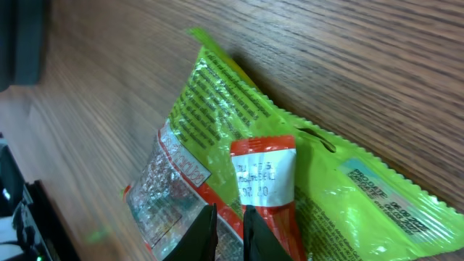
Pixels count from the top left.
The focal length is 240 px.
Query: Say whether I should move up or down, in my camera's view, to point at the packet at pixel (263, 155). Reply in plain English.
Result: Nudge it up.
